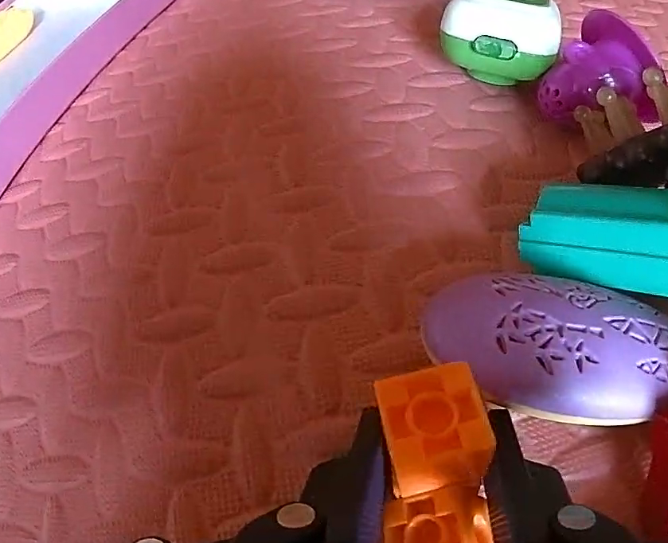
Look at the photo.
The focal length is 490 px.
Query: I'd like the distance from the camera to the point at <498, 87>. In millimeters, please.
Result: about 206 mm
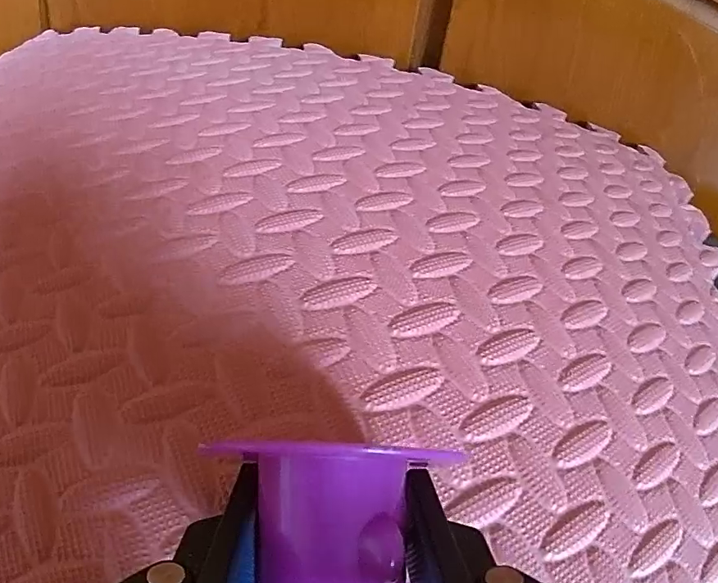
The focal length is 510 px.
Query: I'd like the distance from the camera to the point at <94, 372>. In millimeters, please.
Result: about 139 mm
